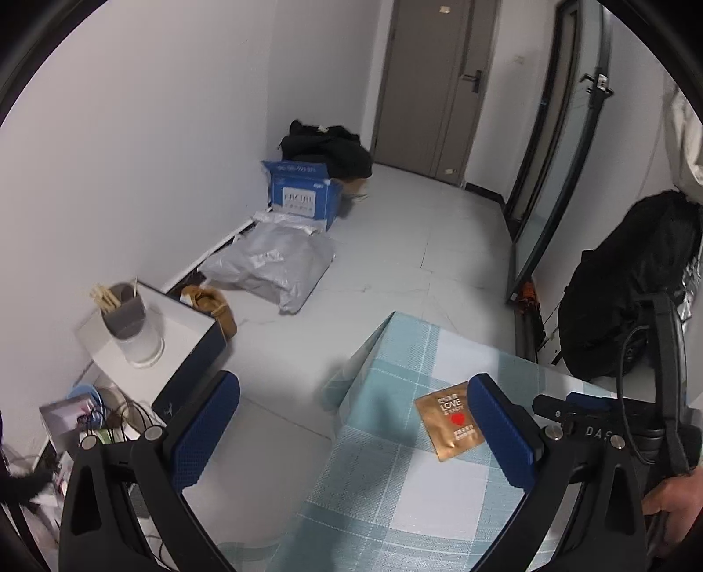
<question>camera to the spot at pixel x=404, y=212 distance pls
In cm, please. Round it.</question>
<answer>approx. 149 centimetres</answer>
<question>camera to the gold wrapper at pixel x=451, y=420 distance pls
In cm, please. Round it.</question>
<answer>approx. 23 centimetres</answer>
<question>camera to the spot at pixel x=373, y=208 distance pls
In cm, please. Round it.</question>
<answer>approx. 147 centimetres</answer>
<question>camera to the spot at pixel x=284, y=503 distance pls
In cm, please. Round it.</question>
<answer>approx. 46 centimetres</answer>
